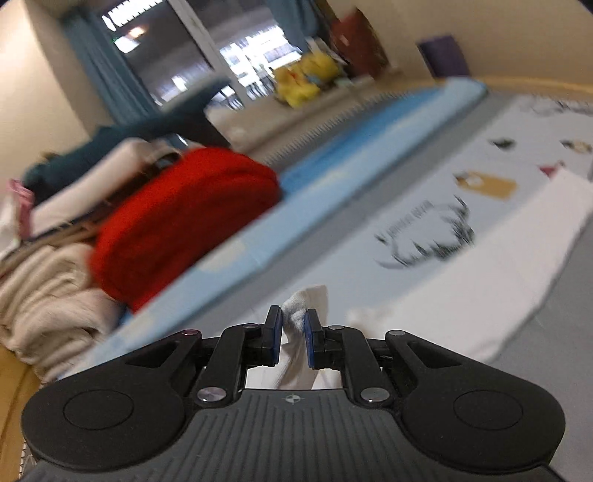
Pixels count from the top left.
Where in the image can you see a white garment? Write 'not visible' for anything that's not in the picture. (481, 270)
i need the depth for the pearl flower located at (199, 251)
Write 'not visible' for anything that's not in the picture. not visible
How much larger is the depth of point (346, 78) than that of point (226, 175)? around 21.5 inches
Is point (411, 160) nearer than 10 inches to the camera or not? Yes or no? no
